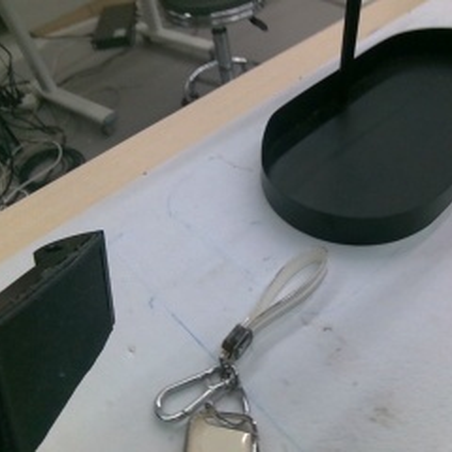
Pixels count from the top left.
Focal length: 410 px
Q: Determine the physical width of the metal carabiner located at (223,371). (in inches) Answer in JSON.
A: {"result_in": 0.7}
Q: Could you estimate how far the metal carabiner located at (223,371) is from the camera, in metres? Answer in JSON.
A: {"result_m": 0.232}
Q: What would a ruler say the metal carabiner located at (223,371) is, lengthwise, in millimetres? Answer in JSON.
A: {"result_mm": 49}
